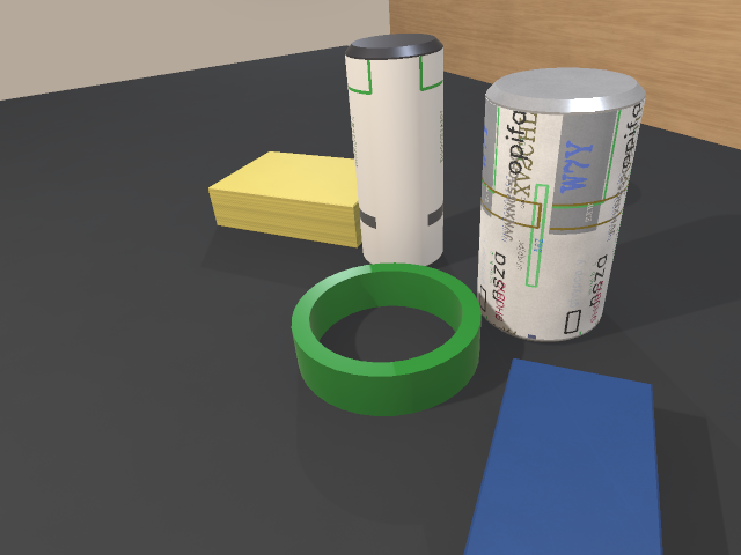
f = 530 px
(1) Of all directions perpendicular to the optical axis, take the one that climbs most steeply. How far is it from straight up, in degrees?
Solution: 32
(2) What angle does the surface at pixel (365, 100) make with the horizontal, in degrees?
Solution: 90
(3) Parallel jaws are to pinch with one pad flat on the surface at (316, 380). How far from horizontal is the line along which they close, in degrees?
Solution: 0
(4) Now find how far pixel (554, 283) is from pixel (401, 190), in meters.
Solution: 0.102
